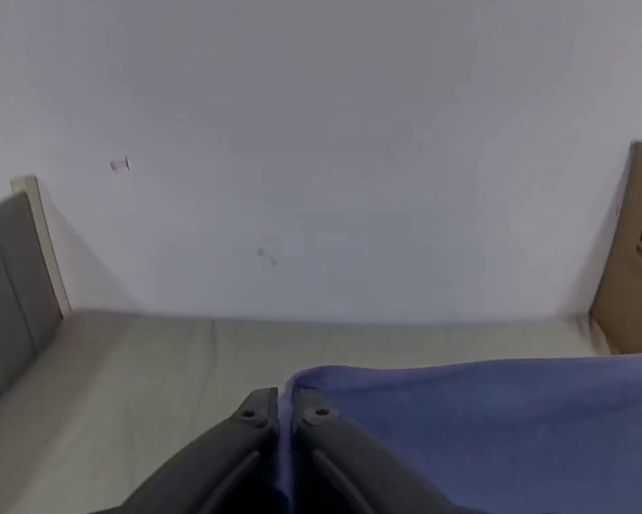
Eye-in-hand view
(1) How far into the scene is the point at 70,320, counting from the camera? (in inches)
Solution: About 34.0 inches
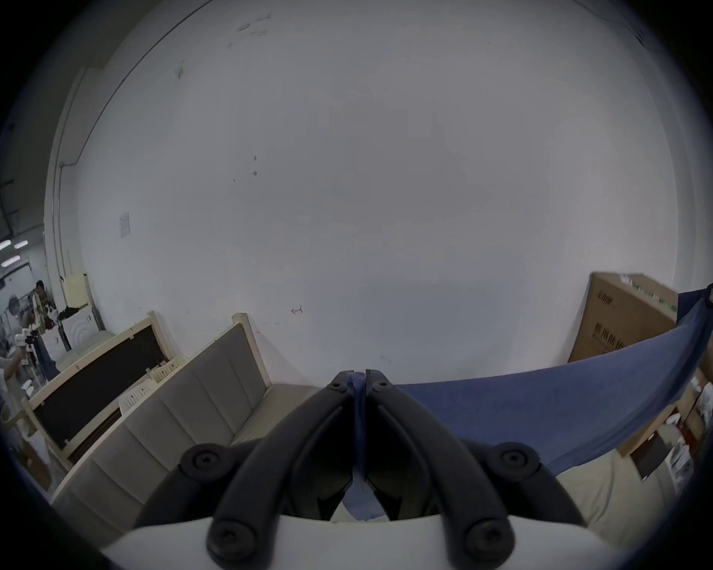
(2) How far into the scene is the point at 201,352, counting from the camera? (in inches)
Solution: About 23.9 inches
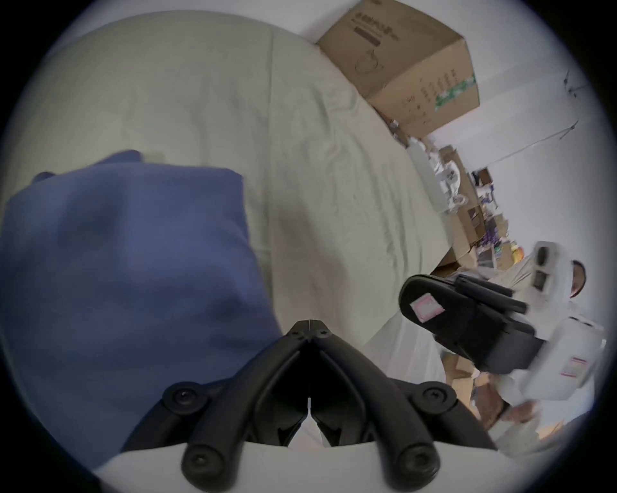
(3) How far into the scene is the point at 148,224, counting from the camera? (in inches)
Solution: About 3.7 inches
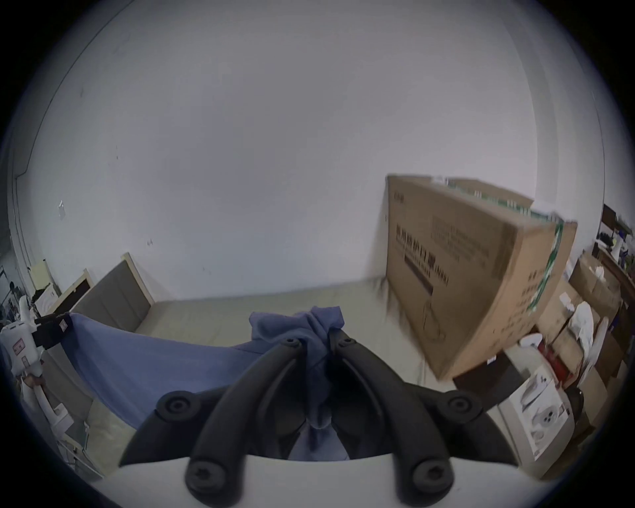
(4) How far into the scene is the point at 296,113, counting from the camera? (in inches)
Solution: About 23.0 inches
